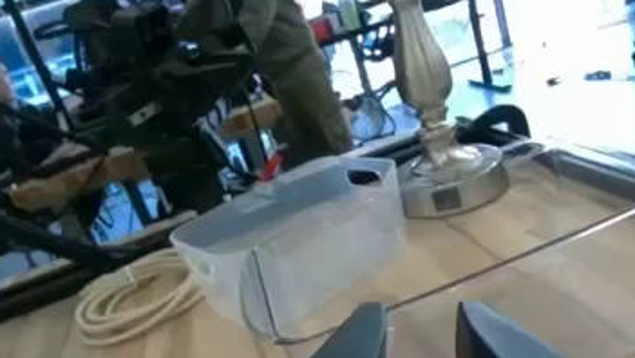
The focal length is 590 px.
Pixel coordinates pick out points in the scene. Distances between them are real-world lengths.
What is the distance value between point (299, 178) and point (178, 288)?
17.3cm

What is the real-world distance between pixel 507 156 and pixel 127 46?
1.342 feet

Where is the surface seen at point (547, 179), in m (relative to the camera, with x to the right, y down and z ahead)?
(0.241, 0.001, 0.603)

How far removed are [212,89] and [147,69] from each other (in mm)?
65

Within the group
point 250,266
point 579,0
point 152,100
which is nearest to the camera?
point 250,266

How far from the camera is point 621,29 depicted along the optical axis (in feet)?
13.717

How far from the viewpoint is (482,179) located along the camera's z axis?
0.589m

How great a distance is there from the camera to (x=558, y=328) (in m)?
0.298

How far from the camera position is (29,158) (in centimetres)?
219.4

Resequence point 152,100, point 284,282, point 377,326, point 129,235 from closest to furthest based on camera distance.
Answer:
point 377,326 → point 284,282 → point 152,100 → point 129,235

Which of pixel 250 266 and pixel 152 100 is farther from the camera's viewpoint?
pixel 152 100

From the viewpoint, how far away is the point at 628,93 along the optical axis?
3.528 metres

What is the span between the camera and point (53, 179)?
5.652 ft

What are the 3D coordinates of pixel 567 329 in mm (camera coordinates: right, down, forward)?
(134, 81, 301)

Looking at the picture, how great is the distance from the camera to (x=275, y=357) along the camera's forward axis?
449mm

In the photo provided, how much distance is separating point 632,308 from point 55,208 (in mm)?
1790

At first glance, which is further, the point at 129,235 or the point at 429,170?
the point at 129,235

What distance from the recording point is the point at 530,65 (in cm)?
450.2

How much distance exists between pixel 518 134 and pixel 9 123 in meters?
1.859

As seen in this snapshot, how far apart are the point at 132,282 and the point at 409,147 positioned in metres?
0.393

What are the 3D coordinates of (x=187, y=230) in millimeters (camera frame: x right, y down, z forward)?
(-115, 47, 543)

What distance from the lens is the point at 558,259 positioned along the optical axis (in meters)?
0.283

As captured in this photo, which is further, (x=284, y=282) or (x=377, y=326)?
(x=284, y=282)
